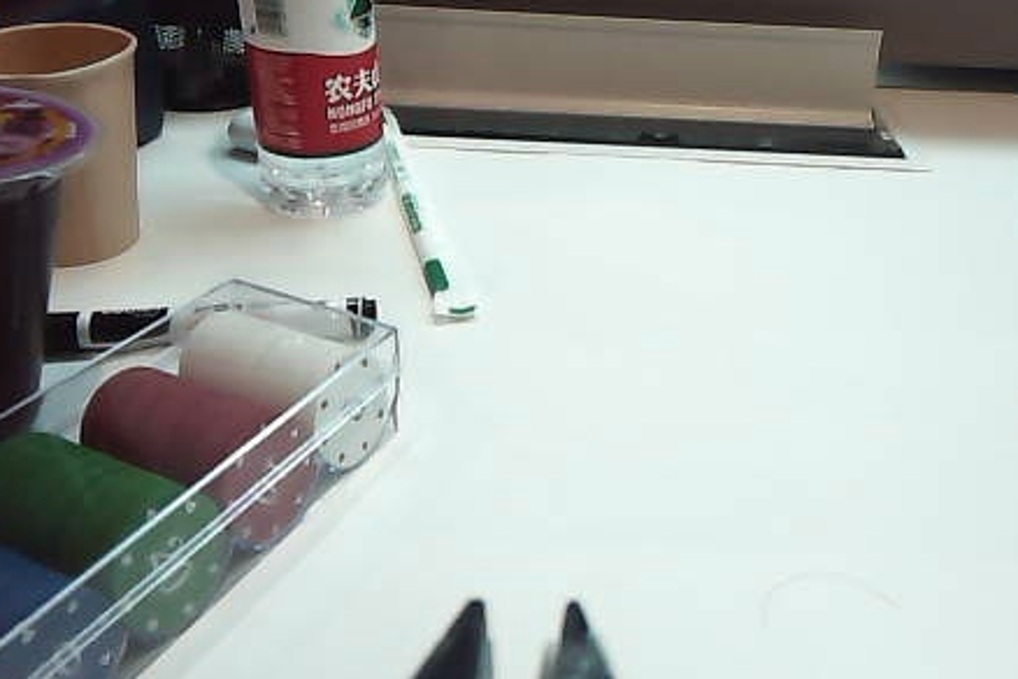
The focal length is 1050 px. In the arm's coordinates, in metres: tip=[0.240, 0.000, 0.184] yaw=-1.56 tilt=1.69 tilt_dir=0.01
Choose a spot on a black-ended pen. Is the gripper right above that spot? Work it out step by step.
Black-ended pen: at (119, 326)
Where the gripper would land: below the image
Gap right in the image ~ -0.186 m
Gap up in the image ~ 0.294 m
Image right, in the arm's axes = (cos(yaw), sin(yaw)) = (cos(-1.56), sin(-1.56)) = (0.011, -1.000)
Image up, in the arm's axes = (-sin(yaw), cos(yaw)) = (1.000, 0.011)
Move = gap right * image right + gap up * image up = -0.186 * (0.011, -1.000) + 0.294 * (1.000, 0.011) = (0.292, 0.189) m
Target = tip + move = (0.240, 0.000) + (0.292, 0.189) = (0.532, 0.189) m
Distance to move = sqrt(0.292**2 + 0.189**2) = 0.348 m
Lined up (within 0.02 m)? 0.348 >= 0.02, so no
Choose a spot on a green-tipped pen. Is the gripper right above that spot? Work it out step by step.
Green-tipped pen: at (417, 222)
Where the gripper would land: below the image
Gap right in the image ~ -0.093 m
Gap up in the image ~ 0.410 m
Image right, in the arm's axes = (cos(yaw), sin(yaw)) = (cos(-1.56), sin(-1.56)) = (0.011, -1.000)
Image up, in the arm's axes = (-sin(yaw), cos(yaw)) = (1.000, 0.011)
Move = gap right * image right + gap up * image up = -0.093 * (0.011, -1.000) + 0.410 * (1.000, 0.011) = (0.409, 0.098) m
Target = tip + move = (0.240, 0.000) + (0.409, 0.098) = (0.649, 0.098) m
Distance to move = sqrt(0.409**2 + 0.098**2) = 0.421 m
Lined up (within 0.02 m)? 0.421 >= 0.02, so no
